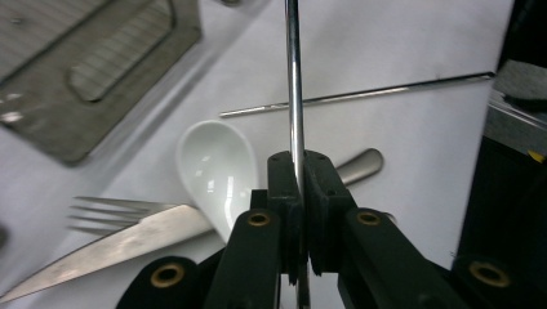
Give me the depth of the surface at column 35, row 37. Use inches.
roughly 9 in
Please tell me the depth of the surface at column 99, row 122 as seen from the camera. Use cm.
roughly 18 cm
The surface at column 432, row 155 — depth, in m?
roughly 0.21 m
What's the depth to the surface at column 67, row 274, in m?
roughly 0.14 m
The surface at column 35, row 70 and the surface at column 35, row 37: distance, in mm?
roughly 137 mm
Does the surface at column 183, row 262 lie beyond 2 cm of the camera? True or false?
true
